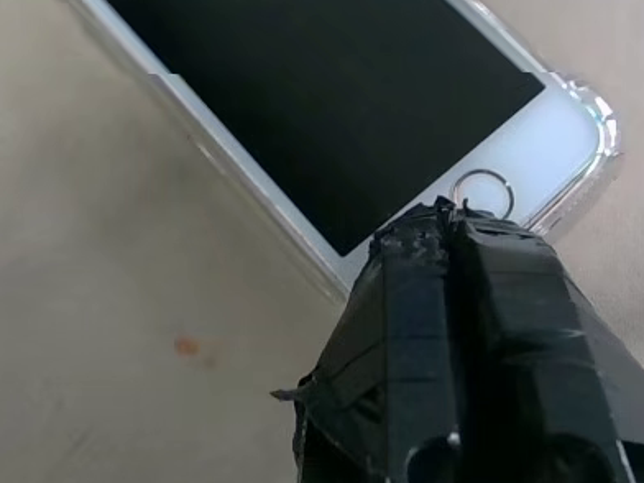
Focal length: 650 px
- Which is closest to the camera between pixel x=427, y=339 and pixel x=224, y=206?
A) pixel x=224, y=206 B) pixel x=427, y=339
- B
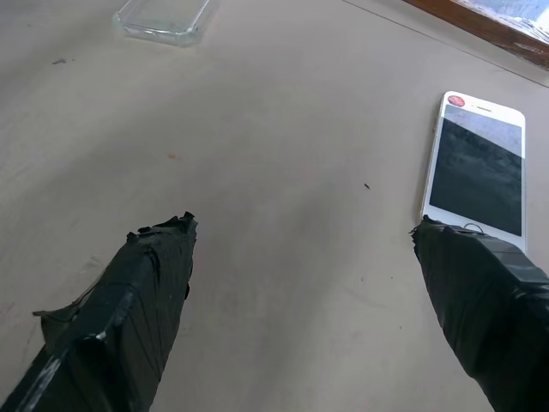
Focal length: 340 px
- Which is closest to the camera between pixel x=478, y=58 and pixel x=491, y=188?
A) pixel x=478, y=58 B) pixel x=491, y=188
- B
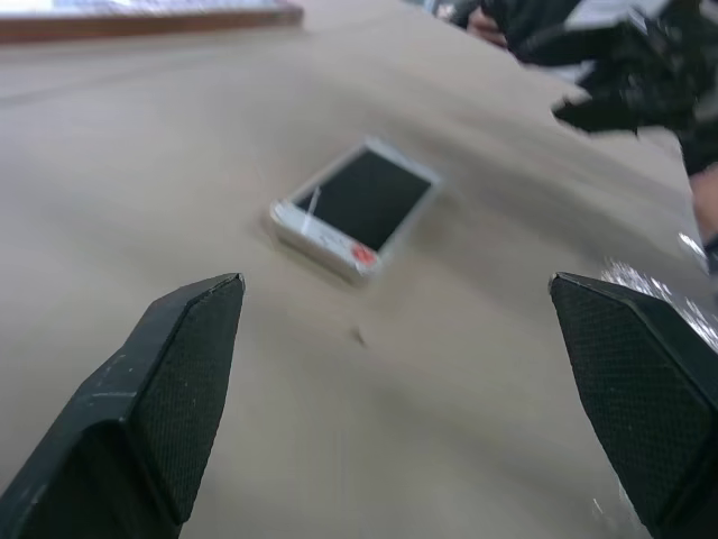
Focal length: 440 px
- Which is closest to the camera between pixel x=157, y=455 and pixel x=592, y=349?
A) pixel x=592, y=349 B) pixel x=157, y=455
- B
